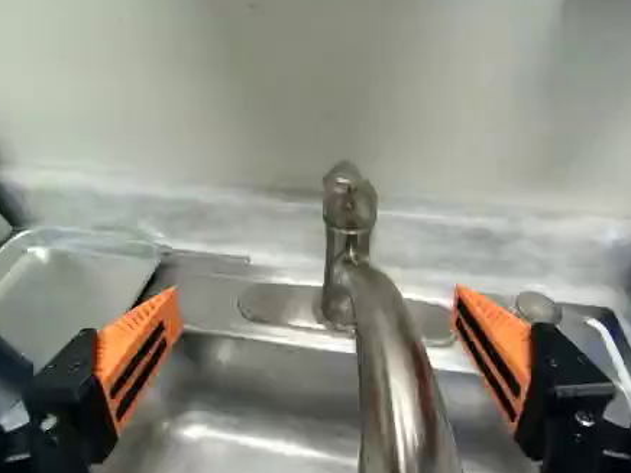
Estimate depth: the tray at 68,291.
45.4 centimeters
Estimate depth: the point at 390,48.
30.0 centimeters
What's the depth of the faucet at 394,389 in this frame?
16.1 centimeters
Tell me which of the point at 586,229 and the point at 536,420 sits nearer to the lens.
The point at 536,420
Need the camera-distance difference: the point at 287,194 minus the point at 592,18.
17.3 centimeters
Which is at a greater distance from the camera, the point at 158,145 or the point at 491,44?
The point at 158,145
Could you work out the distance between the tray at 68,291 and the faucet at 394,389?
46.4 centimeters
